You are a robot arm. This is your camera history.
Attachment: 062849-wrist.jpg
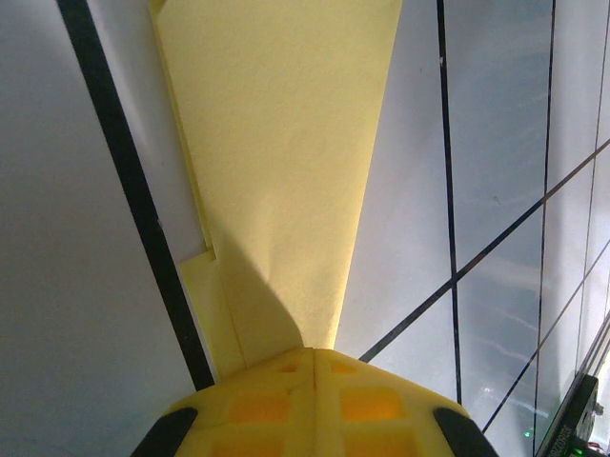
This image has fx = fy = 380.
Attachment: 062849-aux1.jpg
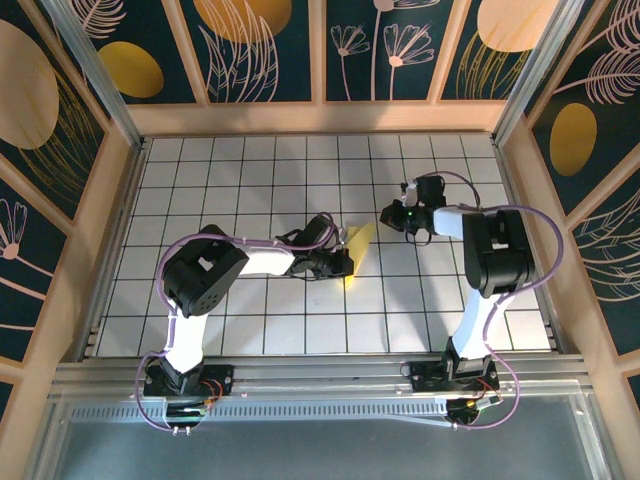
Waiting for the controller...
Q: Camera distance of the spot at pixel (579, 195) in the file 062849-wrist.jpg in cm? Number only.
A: 24.8
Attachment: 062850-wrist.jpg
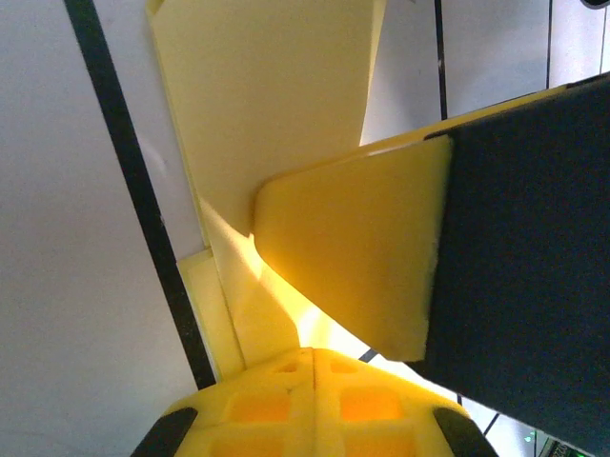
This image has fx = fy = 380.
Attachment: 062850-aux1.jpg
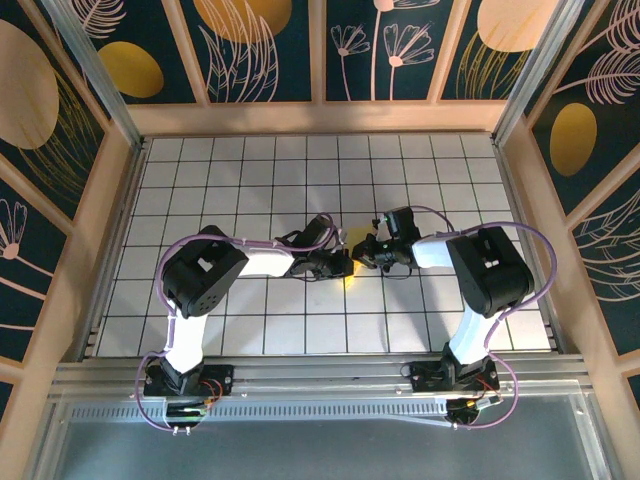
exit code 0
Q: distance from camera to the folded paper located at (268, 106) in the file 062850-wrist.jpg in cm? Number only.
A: 7.8
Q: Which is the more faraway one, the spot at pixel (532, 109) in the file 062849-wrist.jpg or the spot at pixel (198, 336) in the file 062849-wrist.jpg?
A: spot at pixel (532, 109) in the file 062849-wrist.jpg
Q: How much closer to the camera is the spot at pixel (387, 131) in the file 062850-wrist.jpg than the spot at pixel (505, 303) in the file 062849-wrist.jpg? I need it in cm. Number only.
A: 8.0
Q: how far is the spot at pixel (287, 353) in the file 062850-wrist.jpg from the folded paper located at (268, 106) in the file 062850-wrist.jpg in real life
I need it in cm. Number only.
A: 5.5
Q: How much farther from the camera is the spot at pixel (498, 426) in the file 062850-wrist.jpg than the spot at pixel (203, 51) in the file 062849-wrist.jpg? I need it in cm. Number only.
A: 13.6
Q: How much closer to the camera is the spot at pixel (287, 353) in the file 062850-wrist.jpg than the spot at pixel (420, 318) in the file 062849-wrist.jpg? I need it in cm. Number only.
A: 4.4
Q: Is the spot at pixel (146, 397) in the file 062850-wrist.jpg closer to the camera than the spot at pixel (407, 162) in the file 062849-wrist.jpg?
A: yes
